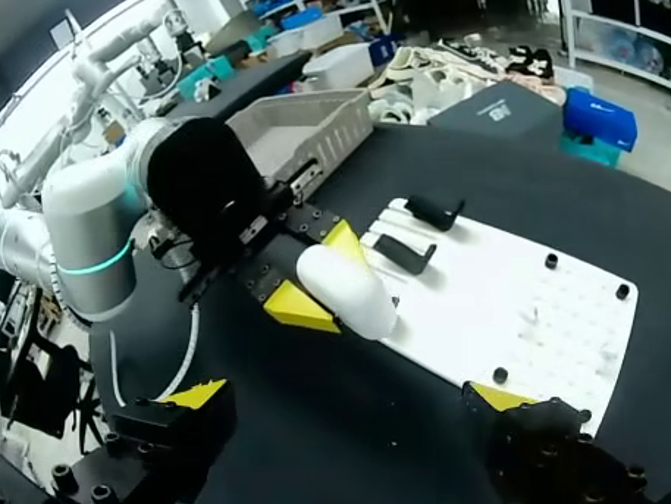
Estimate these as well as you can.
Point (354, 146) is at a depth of 497 millimetres.
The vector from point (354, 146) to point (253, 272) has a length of 381 millimetres.
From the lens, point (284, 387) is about 284 millimetres away.
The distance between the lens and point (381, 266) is 320 millimetres.
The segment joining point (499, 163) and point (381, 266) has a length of 218 millimetres.
